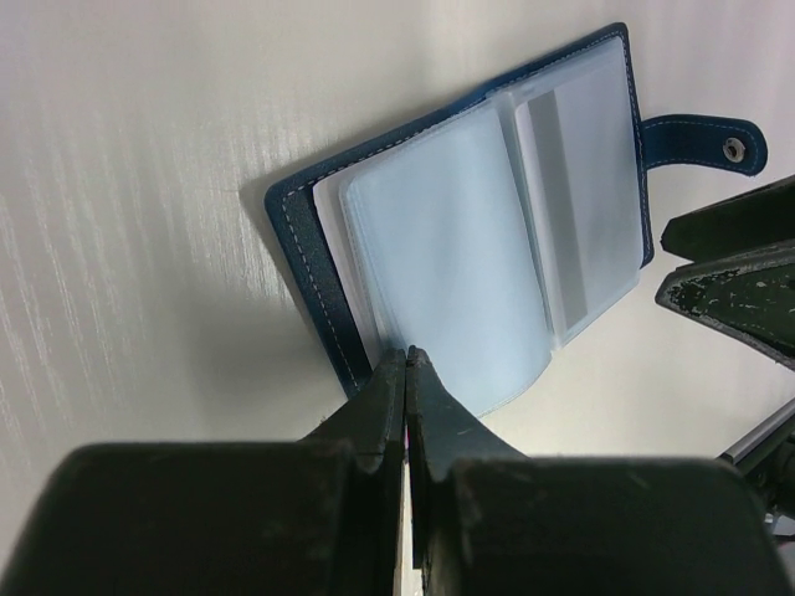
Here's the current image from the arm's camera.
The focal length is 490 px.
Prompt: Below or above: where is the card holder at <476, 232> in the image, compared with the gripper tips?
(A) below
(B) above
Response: (B)

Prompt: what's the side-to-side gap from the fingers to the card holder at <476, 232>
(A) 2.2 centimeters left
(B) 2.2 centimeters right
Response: (B)

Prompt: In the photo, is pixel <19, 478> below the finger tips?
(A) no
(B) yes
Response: (B)

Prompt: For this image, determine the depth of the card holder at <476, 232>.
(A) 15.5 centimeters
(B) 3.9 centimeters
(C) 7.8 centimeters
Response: (A)

